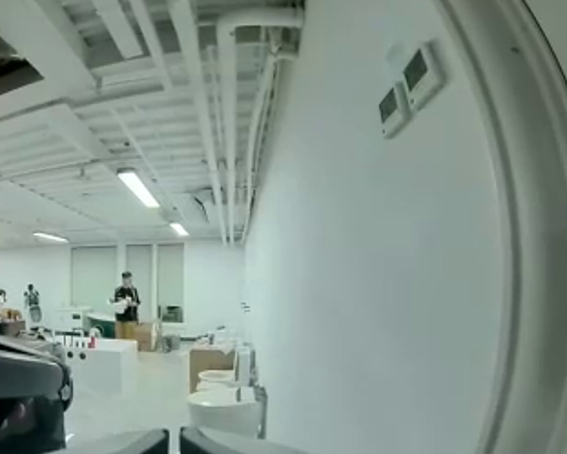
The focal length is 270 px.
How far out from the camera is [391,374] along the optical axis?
536 millimetres

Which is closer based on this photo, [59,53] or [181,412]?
[59,53]

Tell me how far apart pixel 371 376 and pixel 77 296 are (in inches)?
183.38

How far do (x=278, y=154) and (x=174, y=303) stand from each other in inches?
131.85

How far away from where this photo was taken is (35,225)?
10.653 ft

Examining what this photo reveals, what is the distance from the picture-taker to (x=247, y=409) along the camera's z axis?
6.171 feet

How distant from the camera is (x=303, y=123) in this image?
1.319 meters

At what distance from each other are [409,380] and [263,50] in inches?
60.44

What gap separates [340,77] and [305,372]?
1.098 meters

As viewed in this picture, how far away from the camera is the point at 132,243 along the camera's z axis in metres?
4.137

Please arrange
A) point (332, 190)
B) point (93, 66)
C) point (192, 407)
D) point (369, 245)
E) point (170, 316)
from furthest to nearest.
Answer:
point (170, 316)
point (192, 407)
point (93, 66)
point (332, 190)
point (369, 245)

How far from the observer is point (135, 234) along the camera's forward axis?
4154mm

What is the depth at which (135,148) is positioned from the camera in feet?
7.721

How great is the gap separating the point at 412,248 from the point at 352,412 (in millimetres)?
450

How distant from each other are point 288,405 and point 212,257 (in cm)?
352.6

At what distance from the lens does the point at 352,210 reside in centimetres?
82.2

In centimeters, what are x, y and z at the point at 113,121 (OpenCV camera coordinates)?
(-130.8, -95.5, 201.2)

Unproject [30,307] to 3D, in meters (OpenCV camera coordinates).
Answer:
(-4.063, 1.150, 3.107)

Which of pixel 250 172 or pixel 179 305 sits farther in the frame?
pixel 179 305

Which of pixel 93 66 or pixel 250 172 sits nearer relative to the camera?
pixel 93 66

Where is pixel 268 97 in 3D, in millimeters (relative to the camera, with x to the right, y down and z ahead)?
(-58, -838, 1840)

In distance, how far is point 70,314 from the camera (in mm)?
3397

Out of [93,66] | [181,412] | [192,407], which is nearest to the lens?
[93,66]
